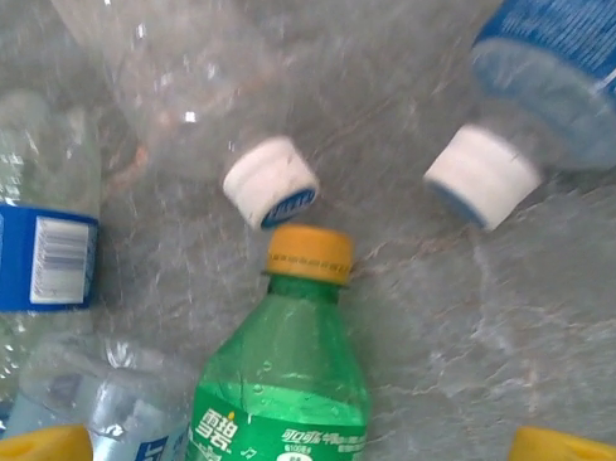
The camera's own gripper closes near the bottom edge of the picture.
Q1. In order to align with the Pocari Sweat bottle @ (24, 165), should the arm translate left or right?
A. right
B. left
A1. B

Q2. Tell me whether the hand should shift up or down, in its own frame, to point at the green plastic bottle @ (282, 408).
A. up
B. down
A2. B

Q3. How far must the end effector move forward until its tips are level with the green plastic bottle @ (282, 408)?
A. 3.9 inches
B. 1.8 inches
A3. B

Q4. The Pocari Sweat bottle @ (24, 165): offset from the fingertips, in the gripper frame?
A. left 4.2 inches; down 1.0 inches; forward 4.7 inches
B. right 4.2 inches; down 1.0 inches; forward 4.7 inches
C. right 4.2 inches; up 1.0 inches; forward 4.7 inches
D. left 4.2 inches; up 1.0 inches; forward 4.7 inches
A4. D

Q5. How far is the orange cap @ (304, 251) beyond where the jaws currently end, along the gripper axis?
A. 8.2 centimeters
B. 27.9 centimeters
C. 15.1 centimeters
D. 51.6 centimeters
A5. A

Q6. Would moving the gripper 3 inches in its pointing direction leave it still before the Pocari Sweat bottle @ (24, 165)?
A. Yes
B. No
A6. A

